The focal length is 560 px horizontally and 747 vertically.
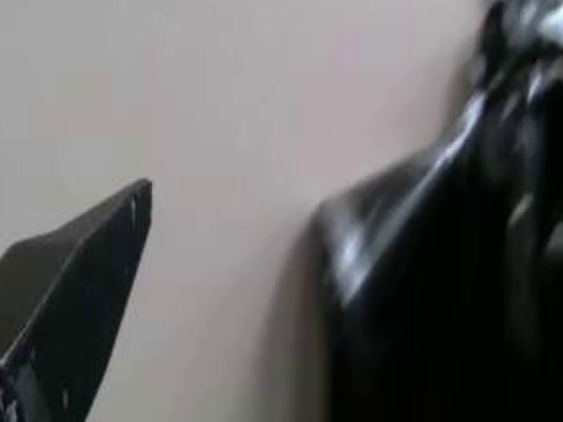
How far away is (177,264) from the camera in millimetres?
301

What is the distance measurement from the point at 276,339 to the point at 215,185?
7.5 centimetres

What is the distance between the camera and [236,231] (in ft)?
1.02

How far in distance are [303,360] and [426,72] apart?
0.15 meters

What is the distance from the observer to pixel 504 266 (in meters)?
0.31

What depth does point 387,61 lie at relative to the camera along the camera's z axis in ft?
1.09

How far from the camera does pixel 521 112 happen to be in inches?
12.15

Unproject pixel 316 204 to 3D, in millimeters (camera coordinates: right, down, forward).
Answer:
(21, -3, 323)

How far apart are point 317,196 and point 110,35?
128 millimetres

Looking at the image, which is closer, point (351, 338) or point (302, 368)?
point (351, 338)

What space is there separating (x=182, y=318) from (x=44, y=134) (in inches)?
3.83

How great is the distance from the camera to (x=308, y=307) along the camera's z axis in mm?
326

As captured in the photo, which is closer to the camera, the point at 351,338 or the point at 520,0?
the point at 351,338

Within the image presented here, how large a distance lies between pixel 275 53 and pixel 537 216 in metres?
0.16

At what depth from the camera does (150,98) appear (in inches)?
11.51

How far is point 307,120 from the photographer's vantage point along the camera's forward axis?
1.046 feet

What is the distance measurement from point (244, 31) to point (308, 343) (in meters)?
0.14

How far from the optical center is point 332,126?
32.3 cm

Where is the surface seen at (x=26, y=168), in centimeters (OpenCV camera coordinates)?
(-12.2, -1.5, 27.7)

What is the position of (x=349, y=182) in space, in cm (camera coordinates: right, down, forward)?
(4.1, -1.3, 32.9)
